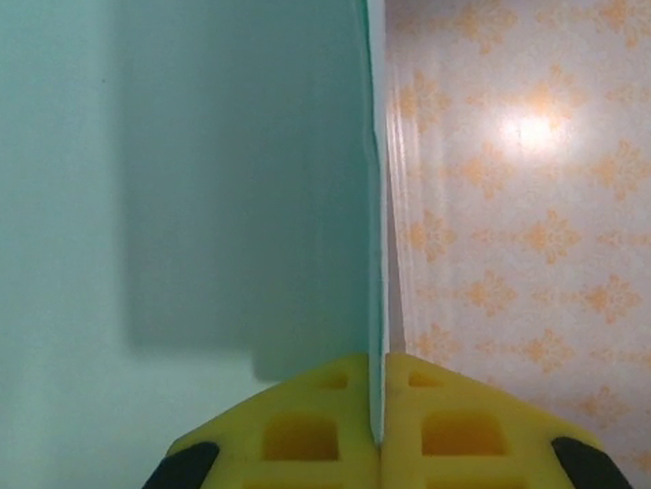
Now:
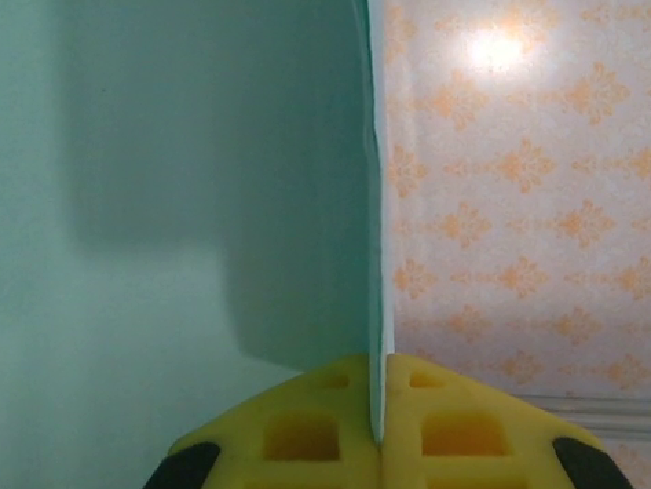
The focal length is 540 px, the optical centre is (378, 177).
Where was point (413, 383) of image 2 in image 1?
on the gripper
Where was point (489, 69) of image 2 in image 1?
[517, 142]
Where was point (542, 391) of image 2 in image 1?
hidden
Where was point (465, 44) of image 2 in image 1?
[496, 118]
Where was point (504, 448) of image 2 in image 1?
on the gripper
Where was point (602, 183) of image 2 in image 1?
[628, 258]
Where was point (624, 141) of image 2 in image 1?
[649, 217]
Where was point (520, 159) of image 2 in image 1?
[547, 230]
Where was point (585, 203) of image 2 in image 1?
[611, 277]
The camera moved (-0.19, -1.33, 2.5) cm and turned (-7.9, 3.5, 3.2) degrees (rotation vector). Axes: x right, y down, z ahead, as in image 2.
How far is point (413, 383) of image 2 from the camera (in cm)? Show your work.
Match in image 1: it moves with the camera, so can't triangulate
Depth ≈ 8.0 cm
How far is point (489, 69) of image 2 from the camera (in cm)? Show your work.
Match in image 1: (517, 142)
Lens distortion: small
Without the rotation = (517, 142) rotated by (7.9, -3.5, -3.2) degrees = (480, 60)
Shift in x = 480 − 489 = -9 px, too small to triangulate
Depth ≈ 48.4 cm
